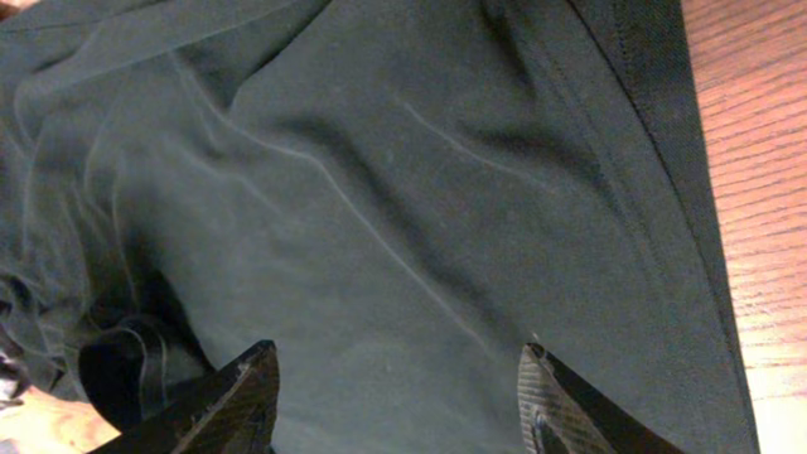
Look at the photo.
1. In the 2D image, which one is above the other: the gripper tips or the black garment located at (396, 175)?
The black garment located at (396, 175)
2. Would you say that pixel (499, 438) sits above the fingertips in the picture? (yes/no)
No
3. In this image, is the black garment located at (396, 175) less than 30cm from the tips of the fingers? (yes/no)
Yes
